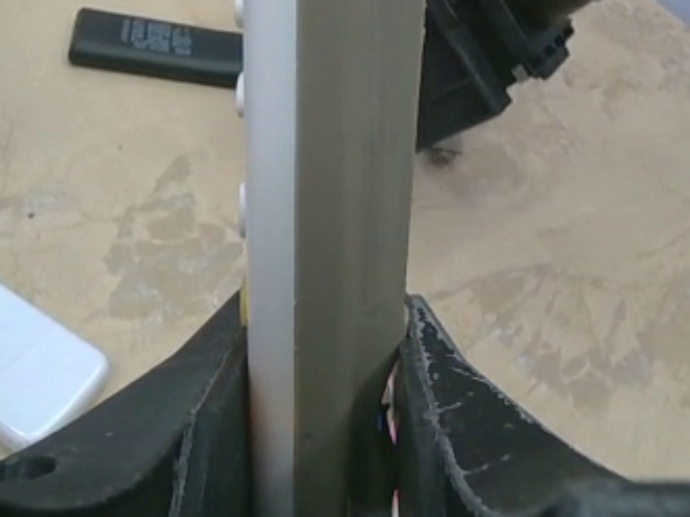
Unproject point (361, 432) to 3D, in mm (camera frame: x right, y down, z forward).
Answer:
(2, 23, 113)

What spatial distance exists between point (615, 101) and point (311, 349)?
1.959ft

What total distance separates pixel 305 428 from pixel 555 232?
0.448 metres

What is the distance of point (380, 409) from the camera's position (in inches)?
4.55

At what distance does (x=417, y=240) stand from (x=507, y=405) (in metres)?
0.401

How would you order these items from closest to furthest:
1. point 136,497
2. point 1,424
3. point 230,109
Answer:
point 136,497
point 1,424
point 230,109

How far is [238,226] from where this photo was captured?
46.2 cm

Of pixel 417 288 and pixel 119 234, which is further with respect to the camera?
pixel 417 288

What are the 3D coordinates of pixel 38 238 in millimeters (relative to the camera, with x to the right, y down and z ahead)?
(-157, -11, 423)

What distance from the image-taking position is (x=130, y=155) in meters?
0.471

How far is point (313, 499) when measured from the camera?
112 millimetres

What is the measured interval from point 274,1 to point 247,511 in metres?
0.067

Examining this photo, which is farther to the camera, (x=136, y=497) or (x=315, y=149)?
(x=315, y=149)

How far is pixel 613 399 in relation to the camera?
0.462m

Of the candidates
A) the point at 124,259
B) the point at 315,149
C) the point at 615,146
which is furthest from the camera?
the point at 615,146

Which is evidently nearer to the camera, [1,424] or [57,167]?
[1,424]

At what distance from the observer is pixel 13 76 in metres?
0.482

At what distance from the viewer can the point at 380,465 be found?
120 mm

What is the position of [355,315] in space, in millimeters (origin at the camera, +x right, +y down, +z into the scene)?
(1, 7, 103)

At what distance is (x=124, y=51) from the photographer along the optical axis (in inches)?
19.70

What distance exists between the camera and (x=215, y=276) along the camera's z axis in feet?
1.439

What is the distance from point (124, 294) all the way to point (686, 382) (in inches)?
12.85
